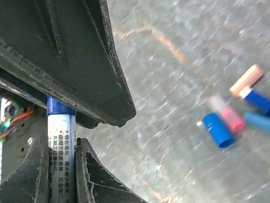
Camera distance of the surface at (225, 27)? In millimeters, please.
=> Around 350 millimeters
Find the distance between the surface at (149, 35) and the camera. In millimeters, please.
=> Around 395 millimeters
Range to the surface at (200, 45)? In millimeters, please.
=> Around 357 millimeters
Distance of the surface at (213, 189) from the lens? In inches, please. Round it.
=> Around 11 inches
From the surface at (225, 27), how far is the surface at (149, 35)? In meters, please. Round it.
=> Around 0.09 meters
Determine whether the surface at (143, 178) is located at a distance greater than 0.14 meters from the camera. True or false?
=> True
